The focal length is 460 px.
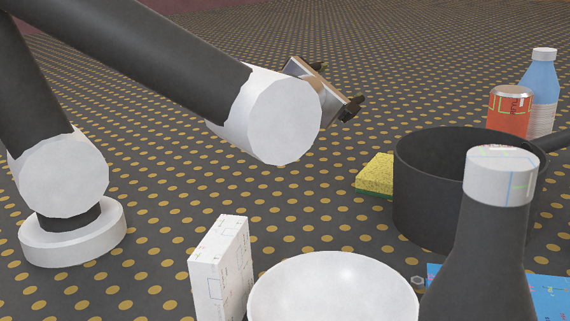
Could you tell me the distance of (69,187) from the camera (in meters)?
0.508

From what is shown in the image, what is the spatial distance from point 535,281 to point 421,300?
0.825ft

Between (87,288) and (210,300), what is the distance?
0.601 ft

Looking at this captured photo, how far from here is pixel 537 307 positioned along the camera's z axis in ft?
1.347

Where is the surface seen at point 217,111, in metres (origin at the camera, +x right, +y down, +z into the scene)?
(-0.067, -0.049, 0.463)

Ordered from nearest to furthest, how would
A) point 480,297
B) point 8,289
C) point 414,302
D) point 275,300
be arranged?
point 480,297
point 414,302
point 275,300
point 8,289

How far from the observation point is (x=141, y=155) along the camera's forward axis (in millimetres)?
829

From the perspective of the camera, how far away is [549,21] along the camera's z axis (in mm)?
1892

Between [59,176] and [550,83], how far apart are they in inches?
25.23

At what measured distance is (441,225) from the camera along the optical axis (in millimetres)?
506

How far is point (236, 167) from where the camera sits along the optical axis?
0.761 meters

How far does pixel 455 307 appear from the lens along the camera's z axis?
0.226 metres

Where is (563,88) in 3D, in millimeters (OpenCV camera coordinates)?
(640, -166, 1060)

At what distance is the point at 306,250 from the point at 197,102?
214mm

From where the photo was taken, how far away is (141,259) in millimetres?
542

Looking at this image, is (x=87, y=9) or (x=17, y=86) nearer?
(x=87, y=9)

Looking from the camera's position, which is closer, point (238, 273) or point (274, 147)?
point (238, 273)
